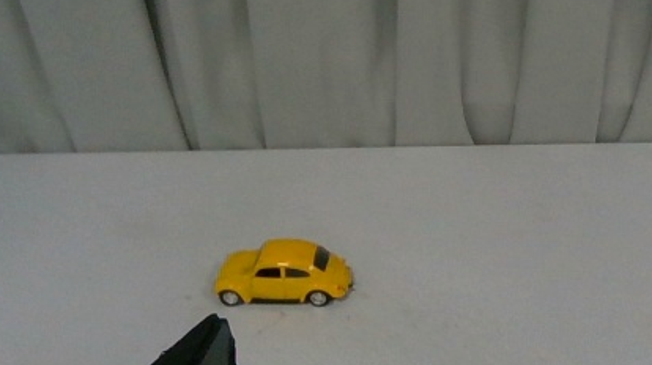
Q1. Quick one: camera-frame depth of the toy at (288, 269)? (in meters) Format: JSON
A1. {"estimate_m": 0.456}

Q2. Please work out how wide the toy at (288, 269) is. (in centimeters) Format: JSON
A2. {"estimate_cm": 4.6}

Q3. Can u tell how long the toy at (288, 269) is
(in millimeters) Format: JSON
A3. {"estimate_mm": 99}

